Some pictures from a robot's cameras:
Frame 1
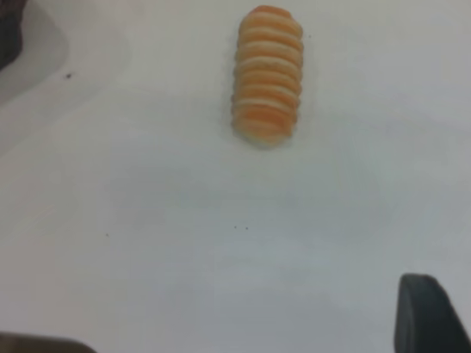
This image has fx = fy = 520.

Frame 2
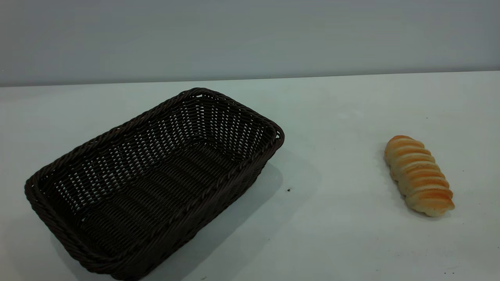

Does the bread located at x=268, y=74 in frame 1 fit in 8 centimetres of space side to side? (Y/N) Y
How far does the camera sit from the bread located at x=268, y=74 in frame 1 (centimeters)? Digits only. 46.3
